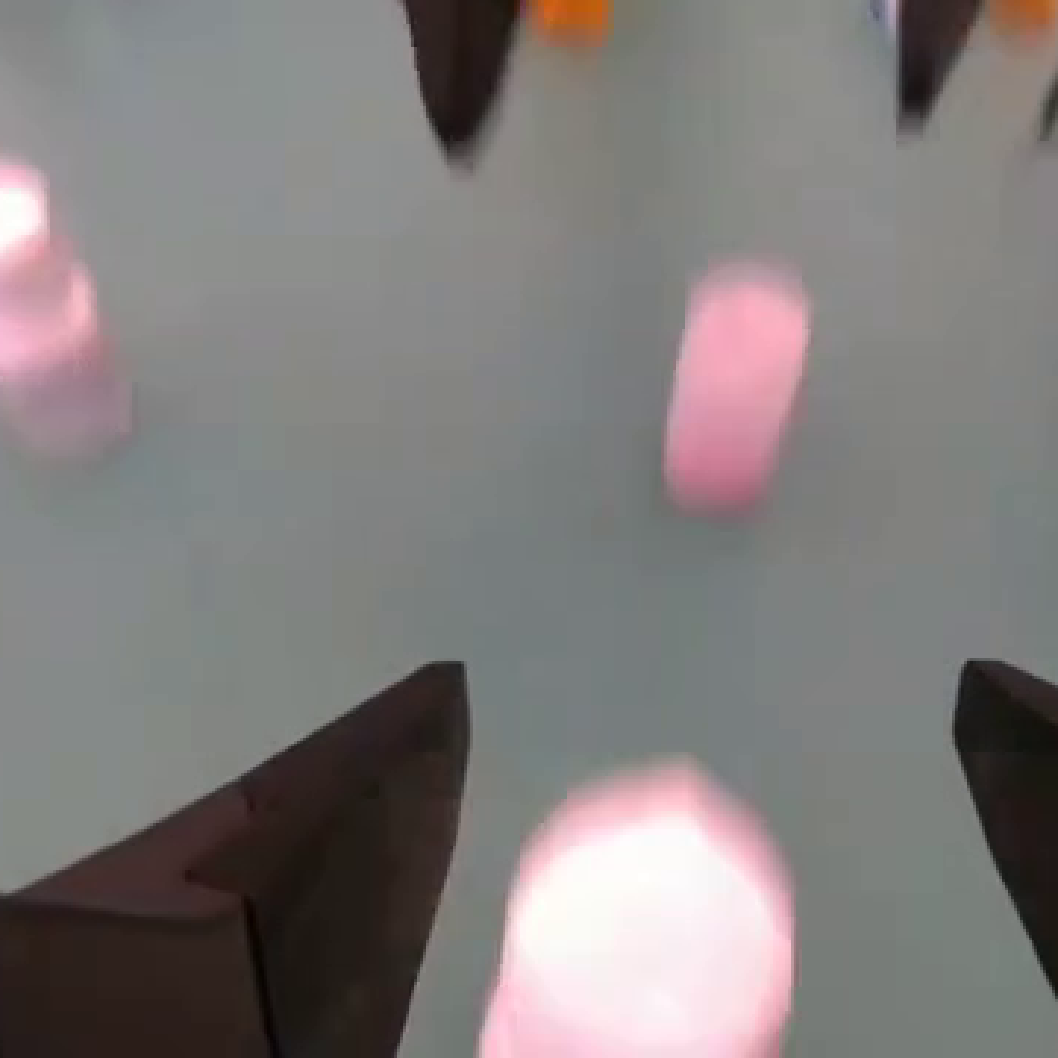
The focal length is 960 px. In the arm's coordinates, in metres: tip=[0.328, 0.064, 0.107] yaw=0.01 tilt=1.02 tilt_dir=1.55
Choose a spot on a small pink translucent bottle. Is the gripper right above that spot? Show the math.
Small pink translucent bottle: pixel (650, 950)
Spot straight below the gripper: (640, 962)
Offset right in the picture ~ -0.004 m
Offset up in the picture ~ -0.019 m
Picture right, in the arm's axes = (cos(yaw), sin(yaw)) = (cos(0.01), sin(0.01)) = (1.000, 0.010)
Picture up, in the arm's axes = (-sin(yaw), cos(yaw)) = (-0.010, 1.000)
Move = offset right * picture right + offset up * picture up = -0.004 * (1.000, 0.010) + (-0.019) * (-0.010, 1.000) = (-0.004, -0.019) m
Target = tip + move = (0.328, 0.064) + (-0.004, -0.019) = (0.324, 0.045) m
Distance to move = sqrt((-0.004)**2 + (-0.019)**2) = 0.019 m
Lined up (within 0.02 m)? 0.019 < 0.02, so yes
